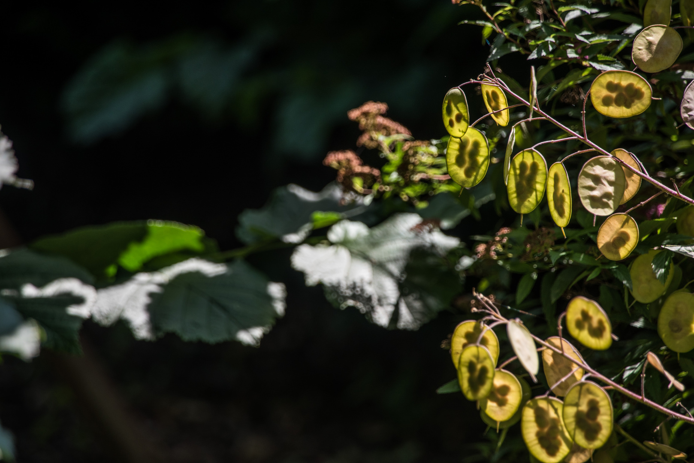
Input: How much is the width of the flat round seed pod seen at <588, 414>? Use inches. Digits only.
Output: 1.2
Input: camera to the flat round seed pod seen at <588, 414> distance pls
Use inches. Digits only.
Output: 16.3
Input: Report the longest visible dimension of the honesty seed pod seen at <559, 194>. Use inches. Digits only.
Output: 1.8
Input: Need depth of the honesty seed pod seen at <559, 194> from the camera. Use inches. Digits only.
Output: 17.4
